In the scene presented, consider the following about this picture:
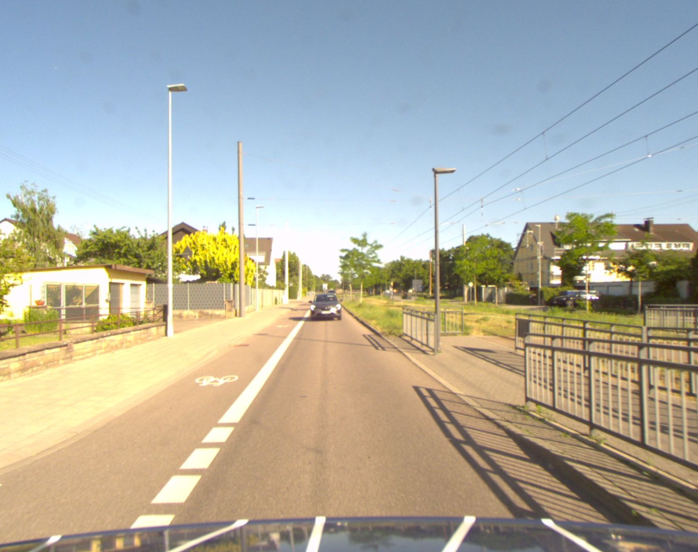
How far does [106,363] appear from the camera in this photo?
10022 millimetres

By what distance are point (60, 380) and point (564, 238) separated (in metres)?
23.7

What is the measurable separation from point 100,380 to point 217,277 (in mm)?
29568

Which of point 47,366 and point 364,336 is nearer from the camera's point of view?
point 47,366

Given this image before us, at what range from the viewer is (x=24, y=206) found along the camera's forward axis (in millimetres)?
38810

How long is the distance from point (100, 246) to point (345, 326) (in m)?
19.8

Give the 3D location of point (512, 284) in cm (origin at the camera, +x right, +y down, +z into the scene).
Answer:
(2146, 127, 6072)

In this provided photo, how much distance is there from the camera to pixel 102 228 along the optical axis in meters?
31.9

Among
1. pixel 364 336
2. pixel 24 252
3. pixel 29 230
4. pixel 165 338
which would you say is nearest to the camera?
pixel 24 252

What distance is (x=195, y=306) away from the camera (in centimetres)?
2651

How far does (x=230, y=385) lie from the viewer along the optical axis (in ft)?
26.7

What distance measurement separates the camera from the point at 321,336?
16932mm

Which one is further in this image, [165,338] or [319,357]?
[165,338]

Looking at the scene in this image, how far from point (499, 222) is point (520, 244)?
1840 inches

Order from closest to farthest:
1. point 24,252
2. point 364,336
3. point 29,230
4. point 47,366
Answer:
1. point 47,366
2. point 24,252
3. point 364,336
4. point 29,230

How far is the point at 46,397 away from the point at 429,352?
26.6 ft

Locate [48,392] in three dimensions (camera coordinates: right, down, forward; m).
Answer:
(-5.17, 1.99, 7.13)

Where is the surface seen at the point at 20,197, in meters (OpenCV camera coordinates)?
(-30.50, -7.17, 39.13)

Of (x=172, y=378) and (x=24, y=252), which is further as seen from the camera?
(x=24, y=252)

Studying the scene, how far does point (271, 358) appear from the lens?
11.5 m

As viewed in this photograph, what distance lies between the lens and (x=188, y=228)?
51065mm

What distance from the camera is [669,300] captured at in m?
31.8

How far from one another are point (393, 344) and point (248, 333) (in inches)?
281
